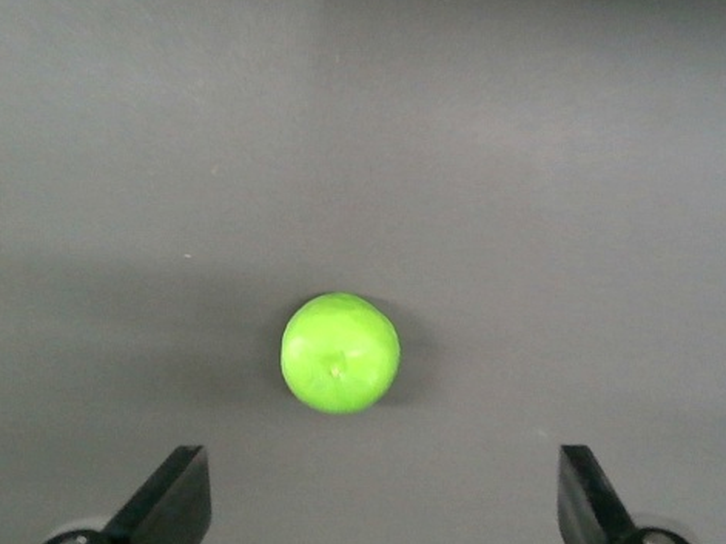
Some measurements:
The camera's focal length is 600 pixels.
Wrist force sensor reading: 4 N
> For this image, determine the depth of pixel (413, 492). Use m. Format: JSON
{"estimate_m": 0.458}
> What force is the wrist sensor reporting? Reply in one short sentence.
The wrist sensor reports 4 N.
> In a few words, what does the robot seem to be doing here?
Reaching for a round object
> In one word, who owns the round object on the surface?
Unknown
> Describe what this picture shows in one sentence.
A shiny bright green apple, possibly a fake one, sits on a plain grey surface between two dark gripper fingers.
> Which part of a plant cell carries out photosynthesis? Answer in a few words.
The chloroplast
> Work out how far pixel (338, 379) is from the camera's viewpoint. Use m. Format: JSON
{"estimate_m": 0.368}
